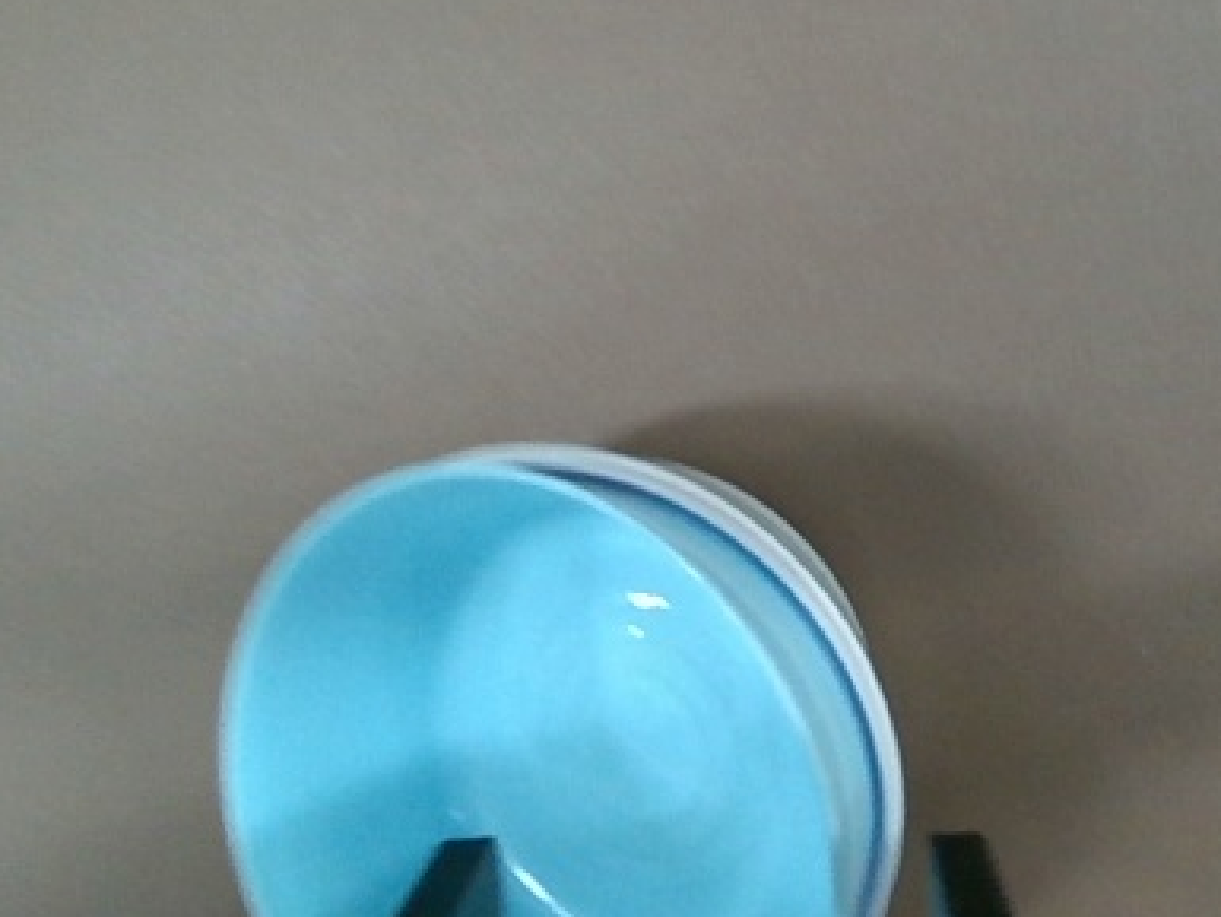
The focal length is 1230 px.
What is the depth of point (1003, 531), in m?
0.235
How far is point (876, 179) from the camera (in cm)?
22.8
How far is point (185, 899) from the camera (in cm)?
29.0
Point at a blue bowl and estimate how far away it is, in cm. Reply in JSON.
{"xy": [572, 655], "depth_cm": 23.0}
